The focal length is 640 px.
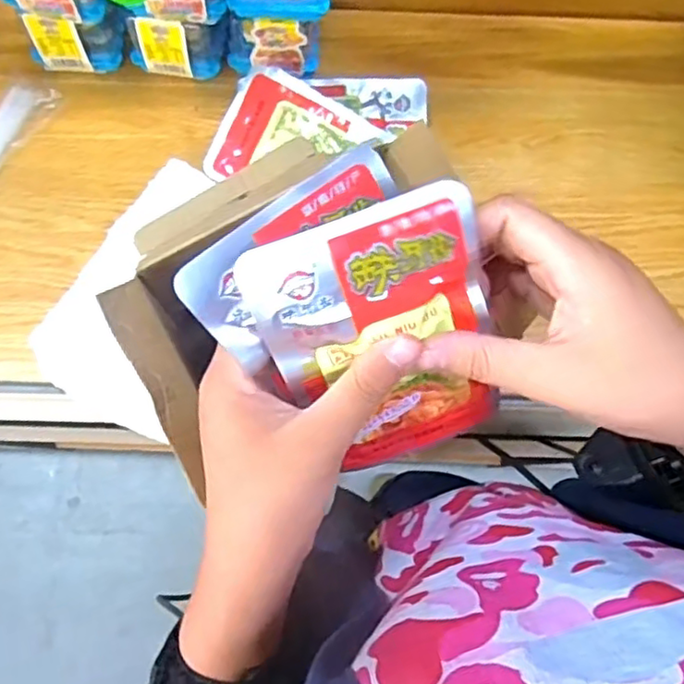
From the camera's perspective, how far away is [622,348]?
9.33 inches

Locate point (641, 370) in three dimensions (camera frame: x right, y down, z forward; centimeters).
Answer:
(10.9, 1.0, 23.9)

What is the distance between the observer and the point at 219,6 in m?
0.427

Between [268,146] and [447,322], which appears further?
[268,146]

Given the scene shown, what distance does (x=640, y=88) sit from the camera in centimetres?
50.8

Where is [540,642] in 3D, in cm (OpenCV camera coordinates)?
(6.6, 10.0, 21.9)

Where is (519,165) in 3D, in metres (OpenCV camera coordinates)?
(0.136, -0.136, 0.499)

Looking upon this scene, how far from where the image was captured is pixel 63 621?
4.101ft

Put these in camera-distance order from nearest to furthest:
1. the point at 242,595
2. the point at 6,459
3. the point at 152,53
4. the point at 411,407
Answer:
the point at 242,595, the point at 411,407, the point at 152,53, the point at 6,459

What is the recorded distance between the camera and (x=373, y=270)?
240mm

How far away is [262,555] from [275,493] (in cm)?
2.5

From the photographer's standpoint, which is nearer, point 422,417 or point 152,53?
point 422,417

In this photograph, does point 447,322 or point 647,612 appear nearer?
point 647,612

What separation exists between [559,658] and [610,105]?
0.433 m

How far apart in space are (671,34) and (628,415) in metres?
0.429

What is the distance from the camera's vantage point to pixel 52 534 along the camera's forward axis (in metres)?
1.279

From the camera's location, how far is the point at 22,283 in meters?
0.457

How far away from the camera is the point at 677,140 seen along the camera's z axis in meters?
0.505

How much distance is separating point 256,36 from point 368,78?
9.3 centimetres

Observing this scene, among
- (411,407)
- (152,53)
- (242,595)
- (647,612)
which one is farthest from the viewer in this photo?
(152,53)

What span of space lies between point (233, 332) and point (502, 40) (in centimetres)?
39.5

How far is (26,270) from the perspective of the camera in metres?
0.459

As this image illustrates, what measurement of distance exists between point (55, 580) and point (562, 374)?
1.300m
